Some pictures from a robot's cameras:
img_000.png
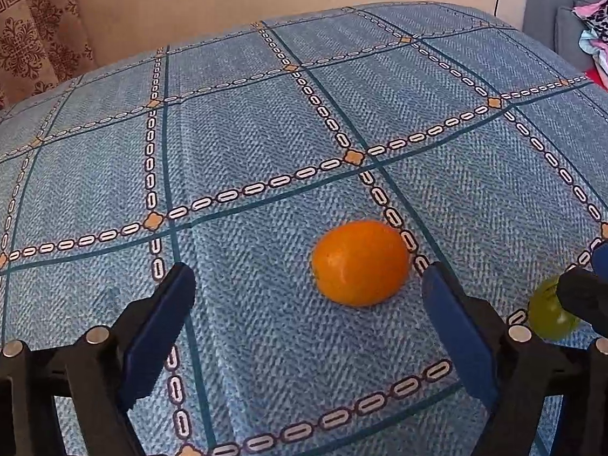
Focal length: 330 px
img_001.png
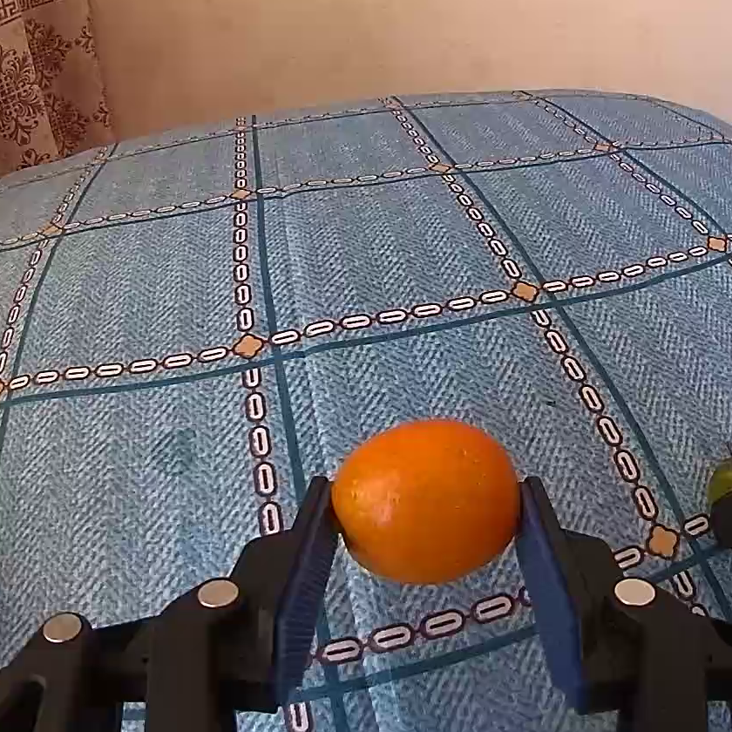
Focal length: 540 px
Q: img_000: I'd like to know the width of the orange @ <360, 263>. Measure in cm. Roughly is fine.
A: About 4 centimeters
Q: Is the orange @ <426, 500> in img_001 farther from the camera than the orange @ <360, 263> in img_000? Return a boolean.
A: False
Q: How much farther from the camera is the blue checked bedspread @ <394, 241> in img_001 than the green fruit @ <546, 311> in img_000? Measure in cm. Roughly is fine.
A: 16 centimeters
